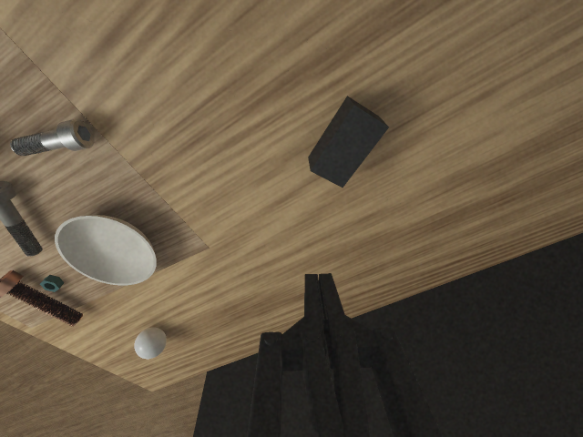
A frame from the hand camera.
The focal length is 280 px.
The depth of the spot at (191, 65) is 22.5 cm.
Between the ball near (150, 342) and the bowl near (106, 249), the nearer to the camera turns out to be the bowl.
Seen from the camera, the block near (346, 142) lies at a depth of 23.4 cm.
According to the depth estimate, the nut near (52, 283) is 35.5 cm from the camera.
